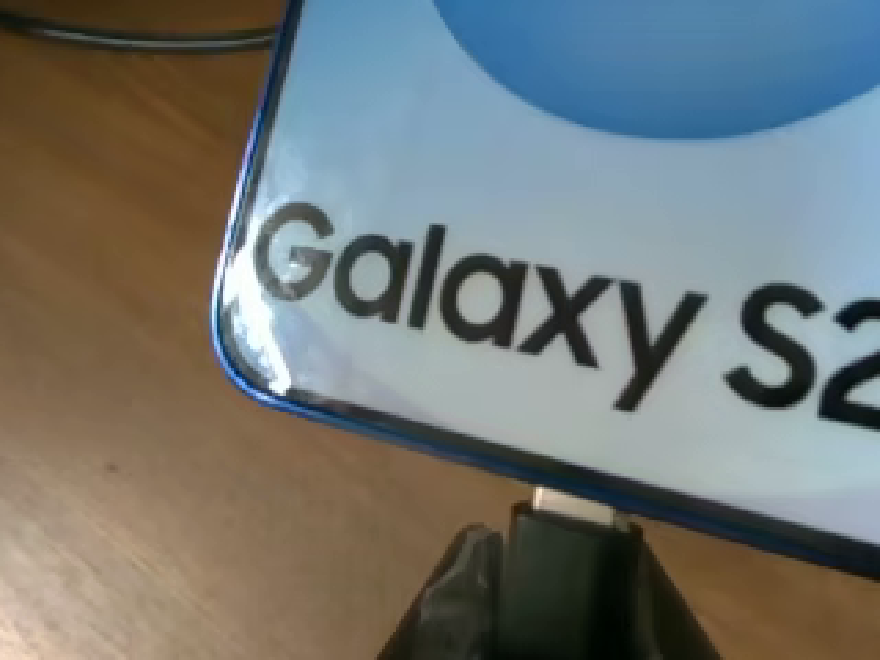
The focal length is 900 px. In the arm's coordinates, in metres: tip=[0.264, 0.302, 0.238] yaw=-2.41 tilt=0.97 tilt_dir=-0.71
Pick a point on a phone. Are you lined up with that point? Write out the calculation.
Phone: pixel (716, 243)
Where the gripper would land if it went straight down: (562, 572)
Gap right in the image ~ 0.020 m
Gap up in the image ~ 0.019 m
Image right, in the arm's axes = (cos(yaw), sin(yaw)) = (cos(-2.41), sin(-2.41)) = (-0.744, -0.668)
Image up, in the arm's axes = (-sin(yaw), cos(yaw)) = (0.668, -0.744)
Move = gap right * image right + gap up * image up = 0.020 * (-0.744, -0.668) + 0.019 * (0.668, -0.744) = (-0.002, -0.027) m
Goal = tip + move = (0.264, 0.302) + (-0.002, -0.027) = (0.262, 0.275) m
Length of the move = sqrt((-0.002)**2 + (-0.027)**2) = 0.027 m
Lined up (within 0.02 m)? 0.027 >= 0.02, so no
